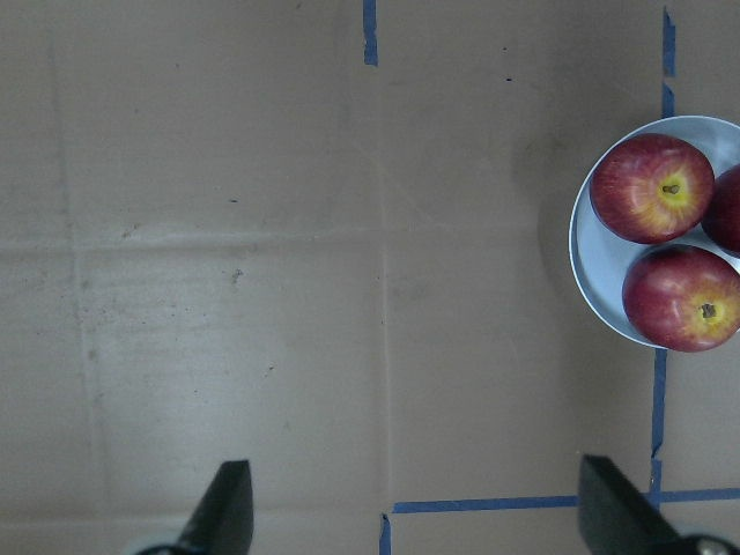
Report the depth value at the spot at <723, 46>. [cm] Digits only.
42.0
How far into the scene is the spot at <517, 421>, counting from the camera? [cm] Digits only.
45.9
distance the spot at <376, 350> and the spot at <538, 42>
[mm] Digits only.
278
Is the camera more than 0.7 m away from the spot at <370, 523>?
No
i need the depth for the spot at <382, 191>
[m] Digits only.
0.432
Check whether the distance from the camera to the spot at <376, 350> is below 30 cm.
No
